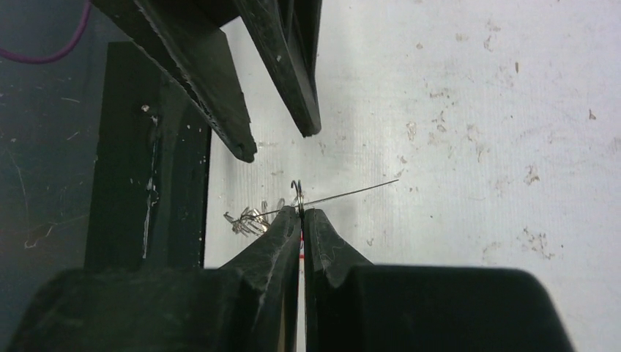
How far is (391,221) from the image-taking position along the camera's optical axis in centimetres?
33.7

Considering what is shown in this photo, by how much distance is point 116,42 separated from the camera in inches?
15.47

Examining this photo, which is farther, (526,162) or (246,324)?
(526,162)

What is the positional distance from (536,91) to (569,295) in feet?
0.708

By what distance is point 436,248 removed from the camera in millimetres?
330

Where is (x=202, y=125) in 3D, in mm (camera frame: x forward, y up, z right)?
(370, 58, -123)

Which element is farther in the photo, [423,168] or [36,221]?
[36,221]

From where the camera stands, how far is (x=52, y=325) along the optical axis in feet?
0.099

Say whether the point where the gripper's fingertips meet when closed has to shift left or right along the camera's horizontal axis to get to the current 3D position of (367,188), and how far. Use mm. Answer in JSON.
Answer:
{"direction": "right", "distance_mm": 66}

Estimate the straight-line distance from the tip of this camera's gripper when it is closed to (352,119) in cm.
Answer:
22.9

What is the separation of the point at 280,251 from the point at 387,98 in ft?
0.996

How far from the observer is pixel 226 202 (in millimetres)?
354

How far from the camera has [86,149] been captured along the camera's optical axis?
37.4cm

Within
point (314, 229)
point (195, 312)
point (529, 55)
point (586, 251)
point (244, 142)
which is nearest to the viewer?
point (195, 312)

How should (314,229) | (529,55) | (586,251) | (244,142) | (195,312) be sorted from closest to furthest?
(195,312) < (314,229) < (244,142) < (586,251) < (529,55)

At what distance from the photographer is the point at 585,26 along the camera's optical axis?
0.354 m

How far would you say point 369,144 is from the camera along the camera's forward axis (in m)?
0.351

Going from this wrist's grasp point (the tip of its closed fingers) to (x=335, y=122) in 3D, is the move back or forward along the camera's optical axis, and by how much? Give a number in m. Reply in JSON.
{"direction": "forward", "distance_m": 0.209}

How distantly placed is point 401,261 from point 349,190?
0.299 ft

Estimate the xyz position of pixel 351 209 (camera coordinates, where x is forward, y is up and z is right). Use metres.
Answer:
(0.342, -0.036, 0.047)

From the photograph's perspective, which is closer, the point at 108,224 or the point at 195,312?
the point at 195,312

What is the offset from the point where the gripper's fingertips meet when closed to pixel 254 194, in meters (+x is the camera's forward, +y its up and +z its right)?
(0.203, -0.003, -0.056)

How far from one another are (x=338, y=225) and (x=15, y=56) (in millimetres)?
456

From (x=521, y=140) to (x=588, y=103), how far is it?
8.5cm

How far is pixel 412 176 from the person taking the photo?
343 mm

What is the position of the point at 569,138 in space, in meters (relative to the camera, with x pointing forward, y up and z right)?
(0.337, 0.039, 0.280)

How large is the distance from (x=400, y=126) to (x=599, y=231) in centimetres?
22.7
